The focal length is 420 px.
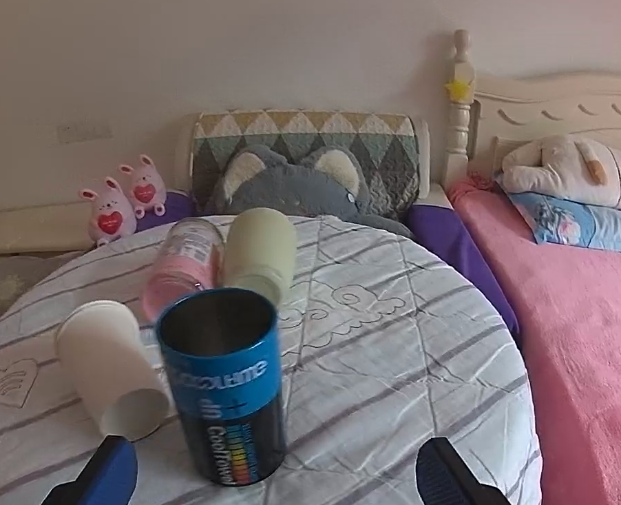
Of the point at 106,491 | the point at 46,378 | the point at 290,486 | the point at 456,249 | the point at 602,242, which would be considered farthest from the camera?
the point at 602,242

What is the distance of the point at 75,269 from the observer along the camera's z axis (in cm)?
49.9

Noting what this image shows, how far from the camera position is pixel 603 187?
3.421 feet

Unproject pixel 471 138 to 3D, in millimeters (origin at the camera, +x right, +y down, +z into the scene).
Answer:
(527, -389, 1300)

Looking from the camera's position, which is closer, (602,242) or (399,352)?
(399,352)

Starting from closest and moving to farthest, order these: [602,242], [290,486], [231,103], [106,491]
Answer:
[106,491]
[290,486]
[602,242]
[231,103]

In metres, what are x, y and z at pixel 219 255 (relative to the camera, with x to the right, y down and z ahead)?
(-0.095, 0.003, 0.441)

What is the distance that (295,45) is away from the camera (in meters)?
1.259

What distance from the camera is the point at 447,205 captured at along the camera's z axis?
1172 mm

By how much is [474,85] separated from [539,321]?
82.7 centimetres

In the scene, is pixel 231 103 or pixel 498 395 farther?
pixel 231 103

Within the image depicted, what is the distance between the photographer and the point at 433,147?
4.443 ft

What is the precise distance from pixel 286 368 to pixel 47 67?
1.627m

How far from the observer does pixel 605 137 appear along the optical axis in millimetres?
1201

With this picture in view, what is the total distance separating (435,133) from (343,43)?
41.1 cm

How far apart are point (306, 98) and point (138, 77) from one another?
59.6 cm

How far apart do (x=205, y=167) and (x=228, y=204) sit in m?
0.187

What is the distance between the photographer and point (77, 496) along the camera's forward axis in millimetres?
71

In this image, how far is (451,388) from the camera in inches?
12.36

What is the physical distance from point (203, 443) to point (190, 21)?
1.400 m

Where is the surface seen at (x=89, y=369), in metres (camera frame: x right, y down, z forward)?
(-0.154, 0.077, 0.259)

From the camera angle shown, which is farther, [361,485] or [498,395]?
[498,395]

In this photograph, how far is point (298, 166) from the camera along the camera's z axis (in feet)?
3.685
